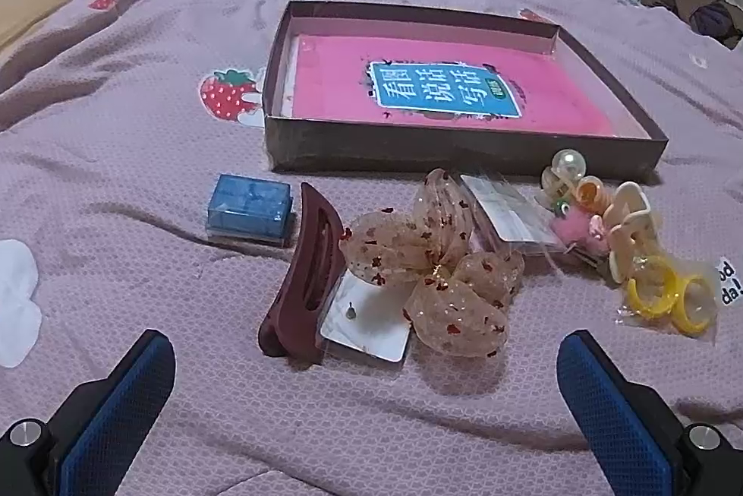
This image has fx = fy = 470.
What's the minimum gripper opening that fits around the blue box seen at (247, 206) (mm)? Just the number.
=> 44
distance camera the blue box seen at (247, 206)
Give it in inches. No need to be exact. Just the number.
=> 10
